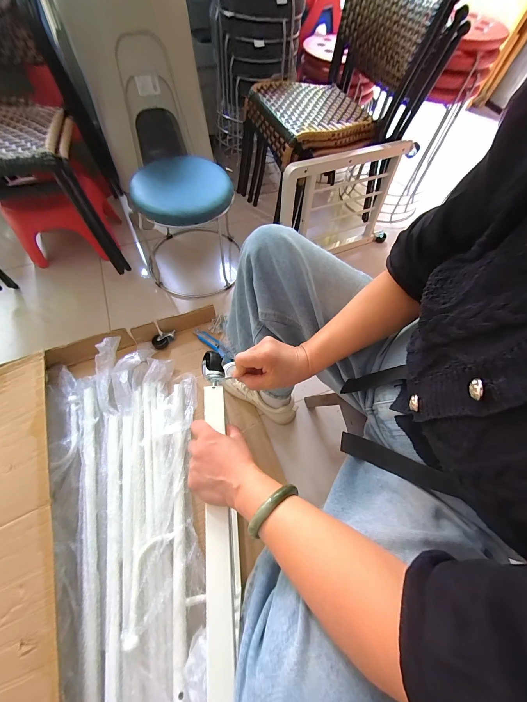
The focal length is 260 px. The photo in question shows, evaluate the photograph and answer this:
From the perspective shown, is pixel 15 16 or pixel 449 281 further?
pixel 15 16

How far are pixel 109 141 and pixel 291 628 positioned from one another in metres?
1.362

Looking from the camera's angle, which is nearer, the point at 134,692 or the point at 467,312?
the point at 467,312

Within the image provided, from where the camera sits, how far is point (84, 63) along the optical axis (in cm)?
76.1

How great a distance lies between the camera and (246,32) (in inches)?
32.45

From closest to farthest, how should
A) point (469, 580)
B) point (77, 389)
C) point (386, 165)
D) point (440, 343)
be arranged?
1. point (469, 580)
2. point (440, 343)
3. point (77, 389)
4. point (386, 165)

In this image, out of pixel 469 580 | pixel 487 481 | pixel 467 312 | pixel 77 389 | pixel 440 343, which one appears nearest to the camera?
pixel 469 580

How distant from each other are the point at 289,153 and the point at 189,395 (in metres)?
0.731

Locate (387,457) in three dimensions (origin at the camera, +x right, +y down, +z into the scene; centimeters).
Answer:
(16.7, 14.4, 35.5)

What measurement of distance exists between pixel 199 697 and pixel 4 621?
0.379 m

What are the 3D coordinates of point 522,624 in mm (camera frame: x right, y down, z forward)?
(134, 142, 136)

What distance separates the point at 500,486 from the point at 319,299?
300 mm

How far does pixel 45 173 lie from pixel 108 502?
0.807 meters

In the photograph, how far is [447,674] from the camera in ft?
0.452

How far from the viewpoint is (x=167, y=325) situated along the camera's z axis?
81.9cm

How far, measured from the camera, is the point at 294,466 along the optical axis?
71.7 cm

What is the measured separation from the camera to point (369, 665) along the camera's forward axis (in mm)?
180

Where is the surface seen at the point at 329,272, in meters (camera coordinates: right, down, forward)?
(0.105, -0.125, 0.420)

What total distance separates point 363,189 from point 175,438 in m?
1.240

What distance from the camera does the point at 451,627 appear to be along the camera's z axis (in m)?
0.147

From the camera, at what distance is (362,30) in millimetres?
770

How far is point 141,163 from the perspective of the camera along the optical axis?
1.006 metres

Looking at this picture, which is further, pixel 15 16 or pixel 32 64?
pixel 32 64
